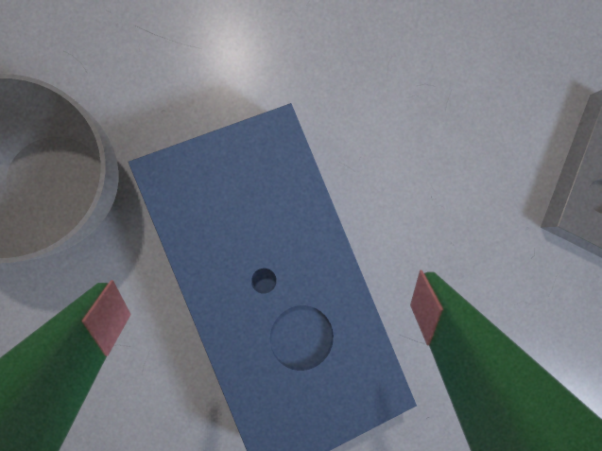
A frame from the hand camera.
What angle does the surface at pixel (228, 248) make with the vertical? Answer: About 90°.
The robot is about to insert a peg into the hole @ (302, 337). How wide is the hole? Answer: About 1.5 in.
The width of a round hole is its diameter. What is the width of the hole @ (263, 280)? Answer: About 0.6 in.
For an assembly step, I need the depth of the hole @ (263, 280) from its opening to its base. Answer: About 0.4 in.
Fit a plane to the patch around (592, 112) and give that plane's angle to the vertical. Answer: About 0°.
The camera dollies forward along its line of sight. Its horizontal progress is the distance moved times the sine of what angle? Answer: About 7°.
